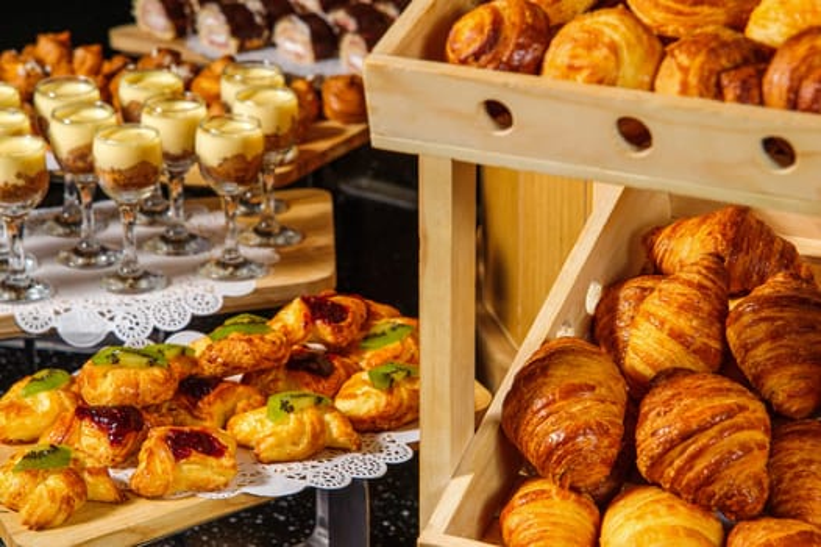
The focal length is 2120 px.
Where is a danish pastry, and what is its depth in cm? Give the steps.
Location: (184, 461)
Edge pixels: (135, 471), (236, 450)
Apparent size = sqrt((236 - 135)^2 + (471 - 450)^2) = 103 px
True size: about 6.1 cm
Depth = focal length * true size / apparent size = 2120 * 6.1 / 103 = 125.6 cm
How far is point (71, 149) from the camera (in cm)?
175.9
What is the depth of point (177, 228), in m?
1.84
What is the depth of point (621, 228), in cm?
119.1
